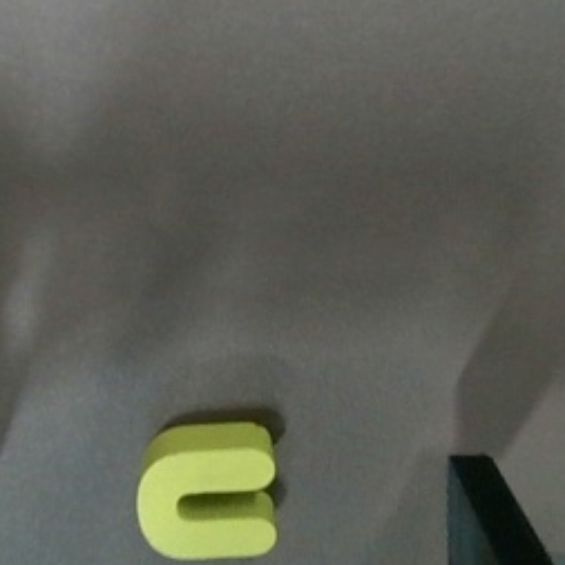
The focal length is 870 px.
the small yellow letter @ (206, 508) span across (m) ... 0.023
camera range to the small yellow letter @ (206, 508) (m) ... 0.152
